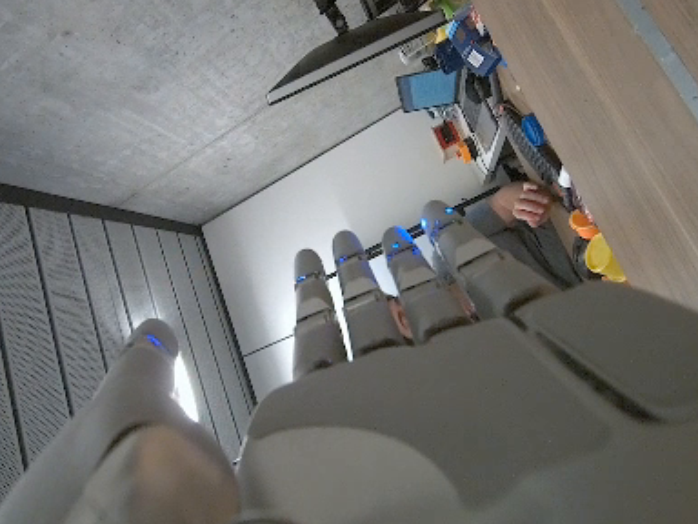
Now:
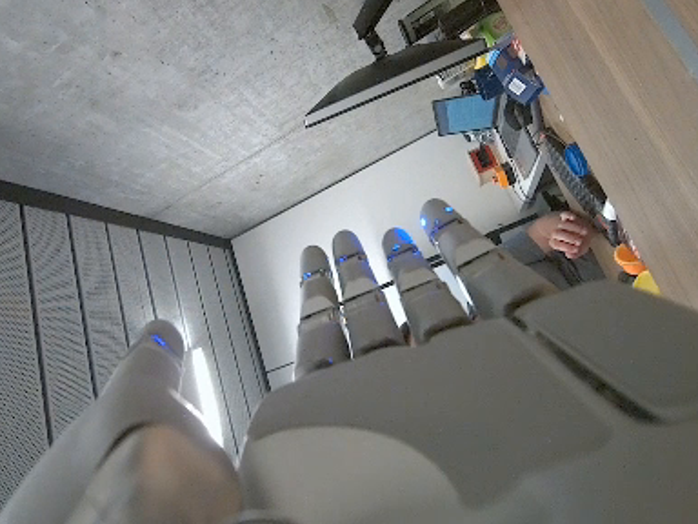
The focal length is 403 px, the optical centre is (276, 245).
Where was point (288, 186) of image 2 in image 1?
[256, 169]
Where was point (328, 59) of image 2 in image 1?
[290, 36]
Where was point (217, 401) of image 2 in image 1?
[194, 395]
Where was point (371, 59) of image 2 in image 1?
[333, 34]
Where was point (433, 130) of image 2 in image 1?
[398, 107]
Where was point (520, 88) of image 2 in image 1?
[479, 60]
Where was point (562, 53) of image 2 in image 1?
[517, 20]
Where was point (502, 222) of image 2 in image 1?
[465, 197]
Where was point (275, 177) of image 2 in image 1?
[243, 160]
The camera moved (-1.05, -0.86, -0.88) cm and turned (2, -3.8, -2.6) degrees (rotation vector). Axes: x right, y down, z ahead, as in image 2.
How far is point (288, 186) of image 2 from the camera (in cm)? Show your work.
Same point in image 1: (256, 169)
Lens distortion: small
Without the rotation = (256, 169) rotated by (-2, 3.8, 2.6) degrees = (286, 183)
Disparity in y = 183 − 186 = -3 px, too small to triangulate
Estimated depth ≈ 230.3 cm
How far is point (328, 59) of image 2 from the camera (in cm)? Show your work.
Same point in image 1: (290, 36)
Lens distortion: small, but non-square pixels can throw off triangulation
Estimated depth ≈ 146.3 cm
